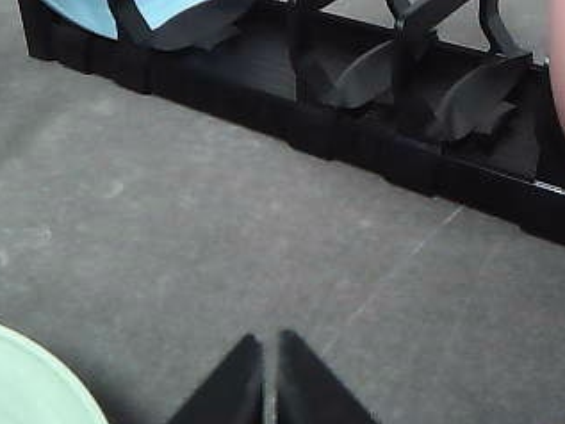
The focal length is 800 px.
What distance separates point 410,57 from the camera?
0.35 meters

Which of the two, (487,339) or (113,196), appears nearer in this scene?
(487,339)

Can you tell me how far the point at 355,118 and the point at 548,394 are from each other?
155 mm

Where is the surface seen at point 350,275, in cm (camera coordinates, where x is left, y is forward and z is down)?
(-2.7, 32.2, 2.5)

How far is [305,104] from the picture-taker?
385 millimetres

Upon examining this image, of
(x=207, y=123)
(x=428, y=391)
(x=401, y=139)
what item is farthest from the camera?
(x=207, y=123)

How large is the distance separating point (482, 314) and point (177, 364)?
11.4 centimetres

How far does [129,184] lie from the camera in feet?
1.23

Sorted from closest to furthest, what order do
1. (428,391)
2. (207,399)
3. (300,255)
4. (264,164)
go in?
(207,399) → (428,391) → (300,255) → (264,164)

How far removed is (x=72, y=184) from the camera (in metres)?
0.37

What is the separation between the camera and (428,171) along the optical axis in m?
0.36

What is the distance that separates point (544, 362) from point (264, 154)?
0.552 feet

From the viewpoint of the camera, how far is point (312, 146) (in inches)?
15.41

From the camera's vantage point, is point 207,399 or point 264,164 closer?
point 207,399

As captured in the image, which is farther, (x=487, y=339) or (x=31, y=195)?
(x=31, y=195)

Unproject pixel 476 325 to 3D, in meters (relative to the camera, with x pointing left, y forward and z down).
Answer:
(-0.071, 0.301, 0.041)

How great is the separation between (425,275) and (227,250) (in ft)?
0.27

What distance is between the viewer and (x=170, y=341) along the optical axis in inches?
11.59

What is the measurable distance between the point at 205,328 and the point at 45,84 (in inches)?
8.75

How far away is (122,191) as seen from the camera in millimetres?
370

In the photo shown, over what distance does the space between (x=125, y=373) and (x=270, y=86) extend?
0.21 metres

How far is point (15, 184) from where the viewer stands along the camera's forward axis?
0.37 meters

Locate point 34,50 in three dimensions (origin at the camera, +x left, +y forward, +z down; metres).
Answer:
(0.151, 0.483, -0.098)
